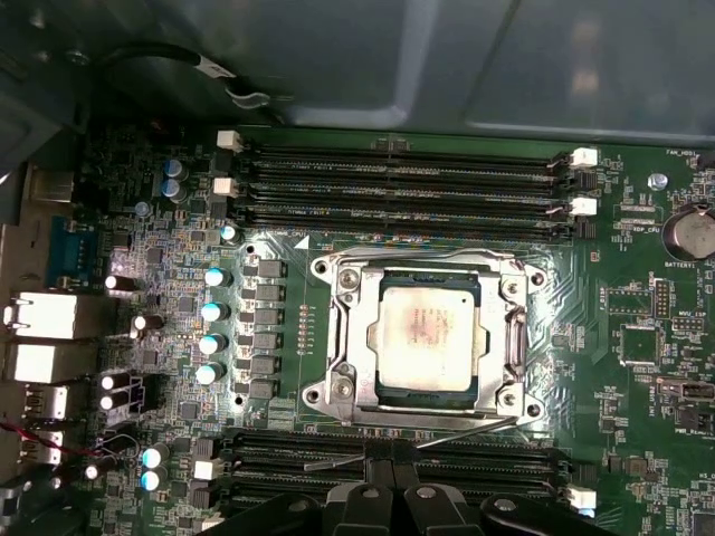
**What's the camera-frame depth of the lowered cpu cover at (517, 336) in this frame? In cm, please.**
Its depth is about 18.4 centimetres.

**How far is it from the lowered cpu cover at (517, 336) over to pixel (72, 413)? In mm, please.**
I get 189 millimetres.

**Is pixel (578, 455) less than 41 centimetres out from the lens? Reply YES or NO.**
YES

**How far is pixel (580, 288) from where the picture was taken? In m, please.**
Depth: 0.192 metres.

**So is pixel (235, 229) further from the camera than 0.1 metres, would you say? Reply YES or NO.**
YES

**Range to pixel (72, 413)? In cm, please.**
Pixel (72, 413) sits about 18.2 centimetres away.

